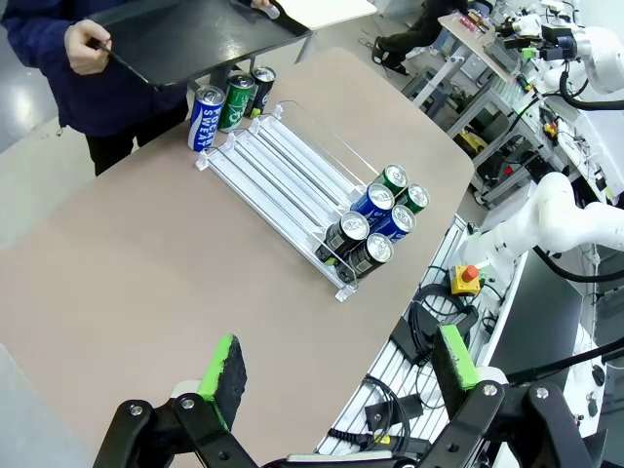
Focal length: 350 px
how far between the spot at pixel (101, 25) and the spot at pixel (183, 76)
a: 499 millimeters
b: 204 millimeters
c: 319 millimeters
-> b
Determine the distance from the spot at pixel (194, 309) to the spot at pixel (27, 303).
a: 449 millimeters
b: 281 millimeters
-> b
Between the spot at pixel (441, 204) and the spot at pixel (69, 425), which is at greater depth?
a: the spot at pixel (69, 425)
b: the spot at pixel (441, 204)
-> b
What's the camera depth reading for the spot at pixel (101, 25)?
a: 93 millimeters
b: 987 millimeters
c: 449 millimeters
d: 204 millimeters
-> c
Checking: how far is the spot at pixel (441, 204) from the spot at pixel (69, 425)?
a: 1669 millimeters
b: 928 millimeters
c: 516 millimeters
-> b
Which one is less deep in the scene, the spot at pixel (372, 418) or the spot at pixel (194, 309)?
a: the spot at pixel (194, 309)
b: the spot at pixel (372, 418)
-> a
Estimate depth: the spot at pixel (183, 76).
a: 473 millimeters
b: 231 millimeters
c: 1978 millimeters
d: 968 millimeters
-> a
